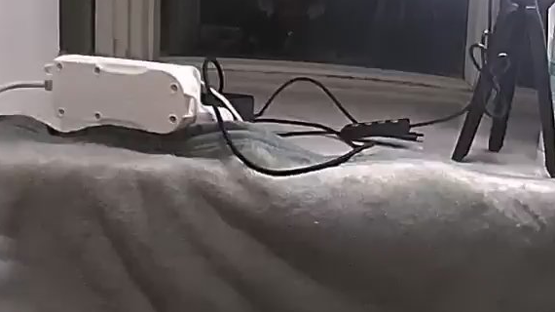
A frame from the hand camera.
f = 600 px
estimated width of the white power strip: 5.4 cm.
sensor-to-white power strip distance: 47.1 cm.
direct distance the grey blanket near (122, 258)–the white power strip near (90, 87): 14.2 cm.
